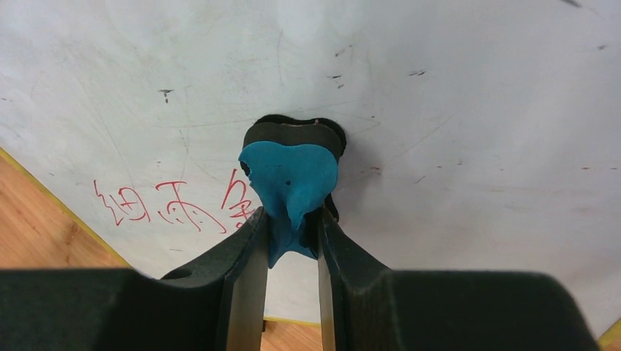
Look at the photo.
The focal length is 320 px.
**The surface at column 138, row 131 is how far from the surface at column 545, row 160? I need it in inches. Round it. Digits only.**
7

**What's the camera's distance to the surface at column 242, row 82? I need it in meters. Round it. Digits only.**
0.12

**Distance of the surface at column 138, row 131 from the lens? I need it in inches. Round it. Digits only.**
6

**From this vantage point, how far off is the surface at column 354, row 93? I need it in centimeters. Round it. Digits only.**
11

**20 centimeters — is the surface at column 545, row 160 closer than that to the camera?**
Yes.

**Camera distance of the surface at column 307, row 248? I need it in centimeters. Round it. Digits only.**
14

